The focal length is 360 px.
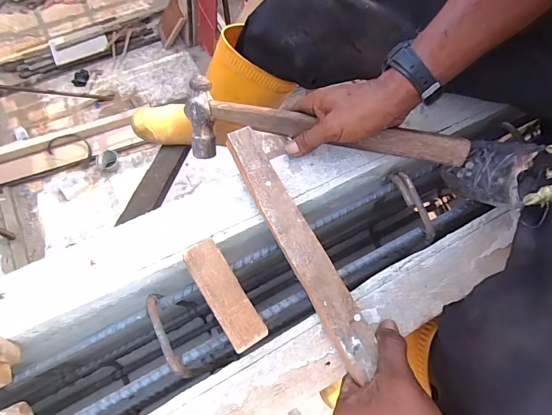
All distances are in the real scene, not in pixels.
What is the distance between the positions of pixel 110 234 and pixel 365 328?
0.268 metres

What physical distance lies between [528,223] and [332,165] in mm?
194

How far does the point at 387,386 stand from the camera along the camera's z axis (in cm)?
28.6

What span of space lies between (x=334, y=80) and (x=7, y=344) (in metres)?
0.499

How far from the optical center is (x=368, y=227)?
625 mm

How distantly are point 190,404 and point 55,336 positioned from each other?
0.168 meters

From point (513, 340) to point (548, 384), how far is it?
2.9 cm

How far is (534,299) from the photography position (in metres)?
0.242

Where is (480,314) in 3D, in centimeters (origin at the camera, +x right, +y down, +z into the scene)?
(15.6, 8.1, 27.3)

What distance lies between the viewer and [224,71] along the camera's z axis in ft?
2.018

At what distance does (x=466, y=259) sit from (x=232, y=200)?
25.0 centimetres

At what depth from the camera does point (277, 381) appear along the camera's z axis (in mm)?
323

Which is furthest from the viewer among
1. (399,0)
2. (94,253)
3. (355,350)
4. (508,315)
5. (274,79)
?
(274,79)

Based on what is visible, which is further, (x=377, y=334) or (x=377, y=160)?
(x=377, y=160)

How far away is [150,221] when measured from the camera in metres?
0.372

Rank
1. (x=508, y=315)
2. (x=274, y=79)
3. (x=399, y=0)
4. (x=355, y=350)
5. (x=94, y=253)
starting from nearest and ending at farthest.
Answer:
(x=508, y=315) → (x=355, y=350) → (x=94, y=253) → (x=399, y=0) → (x=274, y=79)

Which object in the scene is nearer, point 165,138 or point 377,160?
point 377,160

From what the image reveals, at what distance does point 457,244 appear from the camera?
1.226ft

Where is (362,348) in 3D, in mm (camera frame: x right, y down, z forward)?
(77, 124, 317)

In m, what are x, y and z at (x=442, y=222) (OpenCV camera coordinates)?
(0.185, 0.017, 0.399)

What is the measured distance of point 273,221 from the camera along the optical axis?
1.184 ft

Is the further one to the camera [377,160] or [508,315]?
[377,160]

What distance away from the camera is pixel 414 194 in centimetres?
39.6
